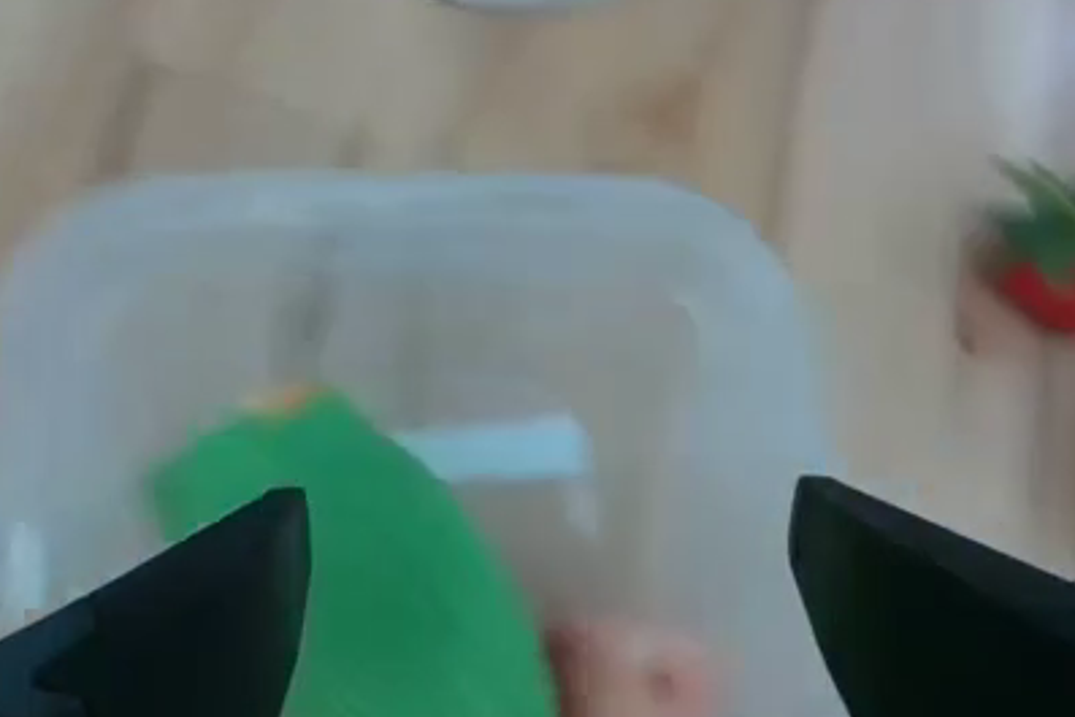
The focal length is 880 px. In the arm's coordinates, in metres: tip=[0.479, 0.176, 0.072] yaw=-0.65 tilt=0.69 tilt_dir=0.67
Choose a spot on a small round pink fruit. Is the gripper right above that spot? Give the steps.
Small round pink fruit: at (634, 675)
Going straight down, the gripper lands at: (512, 539)
Error right in the picture ≈ 0.027 m
Error up in the picture ≈ -0.019 m
Picture right, in the arm's axes = (cos(yaw), sin(yaw)) = (cos(-0.65), sin(-0.65)) = (0.796, -0.605)
Picture up, in the arm's axes = (-sin(yaw), cos(yaw)) = (0.605, 0.796)
Move = error right * picture right + error up * picture up = 0.027 * (0.796, -0.605) + (-0.019) * (0.605, 0.796) = (0.010, -0.031) m
Target = tip + move = (0.479, 0.176) + (0.010, -0.031) = (0.489, 0.145) m
Distance to move = sqrt(0.010^2 + (-0.031)^2) = 0.033 m
Lined up (within 0.02 m)? 0.033 >= 0.02, so no
